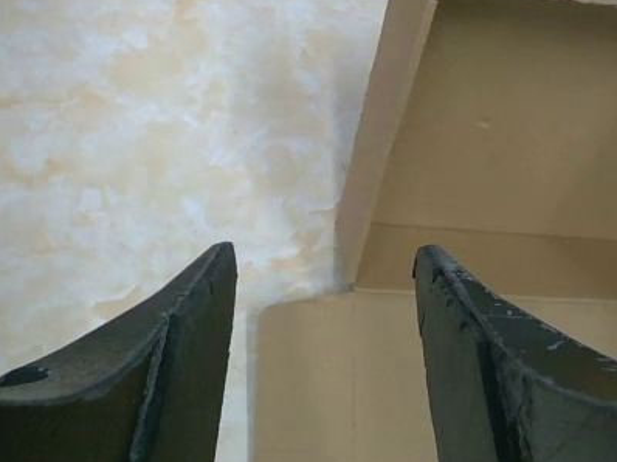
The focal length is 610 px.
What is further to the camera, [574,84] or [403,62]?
[574,84]

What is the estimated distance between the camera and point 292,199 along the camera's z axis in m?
0.419

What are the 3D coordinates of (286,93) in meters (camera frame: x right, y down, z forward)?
(-0.017, -0.103, 0.447)

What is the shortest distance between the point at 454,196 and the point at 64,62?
0.290 meters

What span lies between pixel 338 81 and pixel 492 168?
137 mm

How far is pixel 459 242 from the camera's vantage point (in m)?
0.429

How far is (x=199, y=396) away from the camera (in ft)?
0.362

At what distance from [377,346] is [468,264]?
9.0 cm

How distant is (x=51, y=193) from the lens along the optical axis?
0.390 m

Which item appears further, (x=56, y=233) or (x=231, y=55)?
(x=231, y=55)

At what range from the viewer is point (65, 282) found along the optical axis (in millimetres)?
373

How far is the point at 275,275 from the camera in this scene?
0.399 meters

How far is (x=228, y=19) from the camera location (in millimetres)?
461

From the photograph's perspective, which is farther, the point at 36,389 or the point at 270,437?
the point at 270,437

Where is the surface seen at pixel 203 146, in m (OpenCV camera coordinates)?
(-0.072, -0.059, 0.421)

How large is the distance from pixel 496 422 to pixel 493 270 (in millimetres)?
357

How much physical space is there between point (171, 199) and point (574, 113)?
267 mm

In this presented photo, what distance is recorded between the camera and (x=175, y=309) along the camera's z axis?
4.06 inches

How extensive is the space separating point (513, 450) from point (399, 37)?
0.260m

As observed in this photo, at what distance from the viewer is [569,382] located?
0.070 m

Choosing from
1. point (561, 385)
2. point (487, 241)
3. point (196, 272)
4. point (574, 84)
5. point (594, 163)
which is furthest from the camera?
point (487, 241)

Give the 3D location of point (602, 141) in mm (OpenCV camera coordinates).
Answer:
(195, -59, 391)

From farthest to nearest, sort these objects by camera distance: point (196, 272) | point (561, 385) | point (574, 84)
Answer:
point (574, 84), point (196, 272), point (561, 385)
